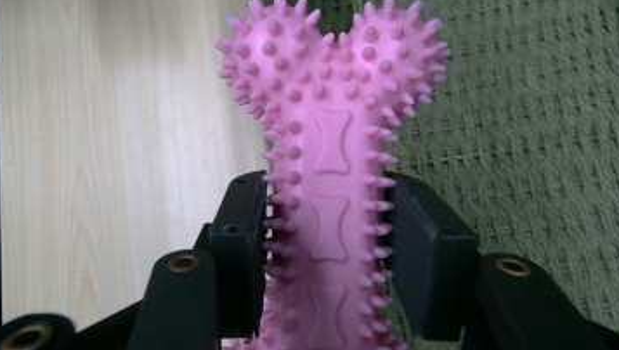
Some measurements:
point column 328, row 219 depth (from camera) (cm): 7.3
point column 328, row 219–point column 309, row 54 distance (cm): 3.2
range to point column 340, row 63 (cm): 7.5
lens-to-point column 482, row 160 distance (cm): 25.4
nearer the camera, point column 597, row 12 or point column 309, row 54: point column 309, row 54
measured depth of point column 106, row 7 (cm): 30.7
